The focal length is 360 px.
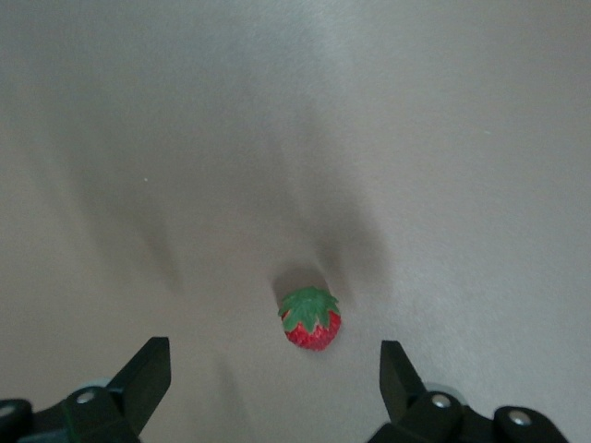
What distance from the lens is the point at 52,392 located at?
0.220 m

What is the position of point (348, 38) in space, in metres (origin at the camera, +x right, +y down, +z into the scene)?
(0.025, -0.095, 0.181)

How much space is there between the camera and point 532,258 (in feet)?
0.602

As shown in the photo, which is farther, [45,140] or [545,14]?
[45,140]

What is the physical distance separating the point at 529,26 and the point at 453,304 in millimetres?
143

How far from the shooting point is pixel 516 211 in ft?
0.596

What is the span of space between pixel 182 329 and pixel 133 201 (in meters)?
0.078

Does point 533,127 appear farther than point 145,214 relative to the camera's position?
No

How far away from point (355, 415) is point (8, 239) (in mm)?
229

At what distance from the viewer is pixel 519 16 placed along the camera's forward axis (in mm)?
172

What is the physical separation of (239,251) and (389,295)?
0.085 metres

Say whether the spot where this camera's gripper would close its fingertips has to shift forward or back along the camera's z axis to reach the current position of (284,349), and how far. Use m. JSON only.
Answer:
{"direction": "forward", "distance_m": 0.038}

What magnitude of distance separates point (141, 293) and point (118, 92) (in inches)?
4.48

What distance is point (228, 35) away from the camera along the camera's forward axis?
0.611ft

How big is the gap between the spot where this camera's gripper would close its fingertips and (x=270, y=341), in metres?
0.039

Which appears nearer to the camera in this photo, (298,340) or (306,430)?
(298,340)

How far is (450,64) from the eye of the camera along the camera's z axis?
0.177 meters

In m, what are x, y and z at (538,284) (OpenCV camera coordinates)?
(0.125, 0.031, 0.184)

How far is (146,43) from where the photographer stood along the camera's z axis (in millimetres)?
191

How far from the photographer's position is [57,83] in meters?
0.198

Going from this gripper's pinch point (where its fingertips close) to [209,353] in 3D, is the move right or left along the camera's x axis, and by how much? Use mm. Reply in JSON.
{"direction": "left", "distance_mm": 41}

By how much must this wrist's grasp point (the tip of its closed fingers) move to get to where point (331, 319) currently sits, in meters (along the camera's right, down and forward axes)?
(0.027, -0.015, 0.014)

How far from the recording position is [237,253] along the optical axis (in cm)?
19.9

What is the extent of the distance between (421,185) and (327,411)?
137 mm

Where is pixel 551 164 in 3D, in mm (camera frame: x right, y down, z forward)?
(127, -30, 177)
